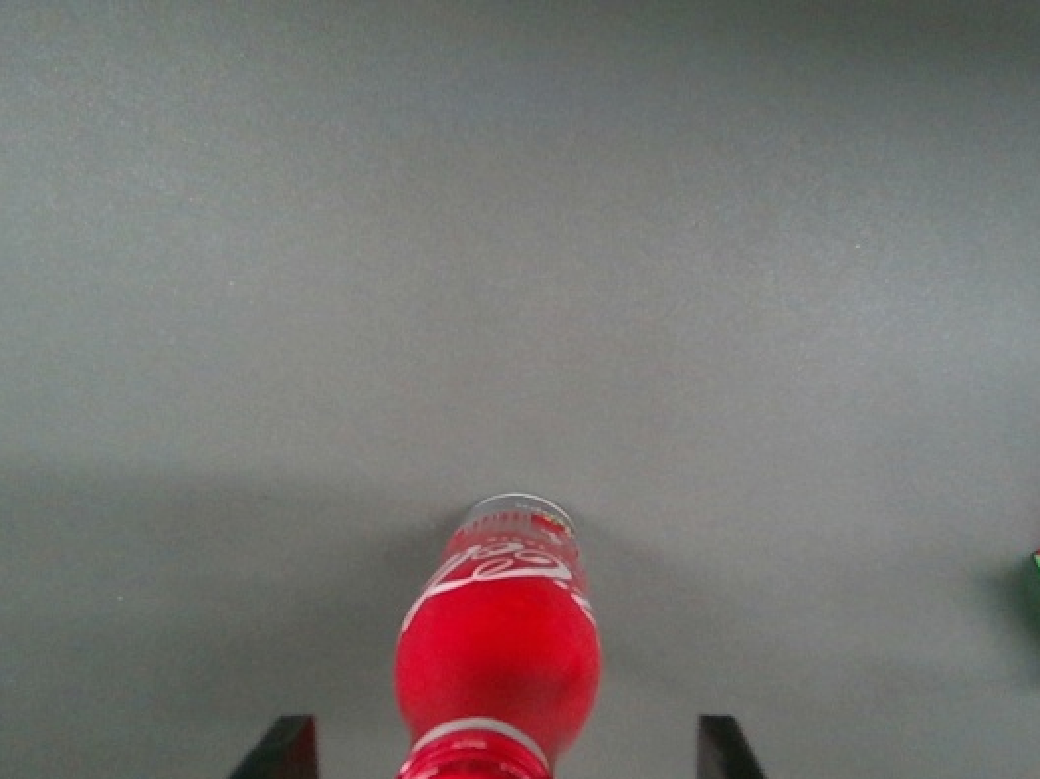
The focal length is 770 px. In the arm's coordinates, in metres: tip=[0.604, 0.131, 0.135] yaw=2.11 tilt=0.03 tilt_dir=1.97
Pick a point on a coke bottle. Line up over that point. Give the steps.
Coke bottle: at (494, 665)
Going straight down, the gripper lands at: (497, 739)
Offset right in the image ≈ 0.000 m
Offset up in the image ≈ 0.014 m
Image right, in the arm's axes = (cos(yaw), sin(yaw)) = (cos(2.11), sin(2.11)) = (-0.513, 0.858)
Image up, in the arm's axes = (-sin(yaw), cos(yaw)) = (-0.858, -0.513)
Move = offset right · image right + offset up · image up = 0.000 · (-0.513, 0.858) + 0.014 · (-0.858, -0.513) = (-0.012, -0.007) m
Goal = tip + move = (0.604, 0.131) + (-0.012, -0.007) = (0.592, 0.124) m
Length of the move = √((-0.012)² + (-0.007)²) = 0.014 m
Lined up to begin with (within 0.02 m)? 0.014 < 0.02, so yes
